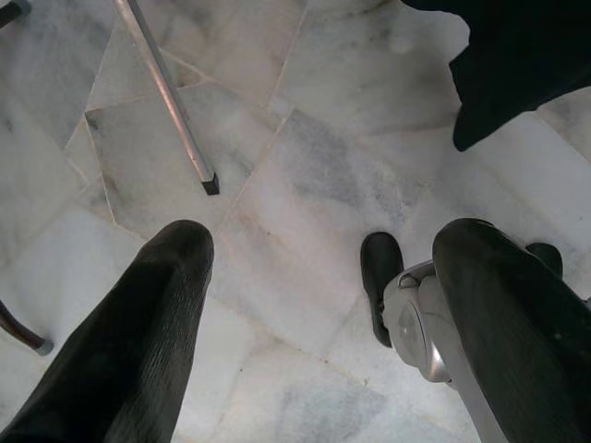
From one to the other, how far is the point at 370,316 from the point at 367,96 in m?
0.37

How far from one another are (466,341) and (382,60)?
24.50 inches

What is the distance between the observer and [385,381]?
0.64 m

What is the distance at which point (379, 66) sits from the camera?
2.036 ft

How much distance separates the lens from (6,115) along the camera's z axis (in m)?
0.64

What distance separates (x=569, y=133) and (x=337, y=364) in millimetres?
547

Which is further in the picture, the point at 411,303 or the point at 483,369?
the point at 411,303

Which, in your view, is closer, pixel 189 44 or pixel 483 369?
pixel 483 369

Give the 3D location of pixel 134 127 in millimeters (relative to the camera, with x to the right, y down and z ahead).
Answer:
(-286, -169, 636)

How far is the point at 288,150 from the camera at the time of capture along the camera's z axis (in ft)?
2.06

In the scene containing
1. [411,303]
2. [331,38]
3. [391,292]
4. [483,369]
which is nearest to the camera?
[483,369]

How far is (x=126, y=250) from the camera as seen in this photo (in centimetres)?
64.4

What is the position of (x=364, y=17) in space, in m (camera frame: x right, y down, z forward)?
(0.109, -0.350, 0.620)

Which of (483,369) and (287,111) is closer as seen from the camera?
(483,369)

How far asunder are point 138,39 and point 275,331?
47.4 centimetres

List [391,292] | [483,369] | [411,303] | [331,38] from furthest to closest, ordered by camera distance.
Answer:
1. [331,38]
2. [391,292]
3. [411,303]
4. [483,369]

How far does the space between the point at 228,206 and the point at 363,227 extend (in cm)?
23.2

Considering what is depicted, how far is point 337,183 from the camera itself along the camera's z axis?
2.061ft

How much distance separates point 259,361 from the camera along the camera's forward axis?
0.64 meters

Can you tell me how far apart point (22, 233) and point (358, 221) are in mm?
592

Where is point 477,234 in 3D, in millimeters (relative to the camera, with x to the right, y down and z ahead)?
(43, 2, 89)

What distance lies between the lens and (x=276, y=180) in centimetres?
63.1

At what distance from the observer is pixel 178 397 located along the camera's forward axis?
0.245 ft
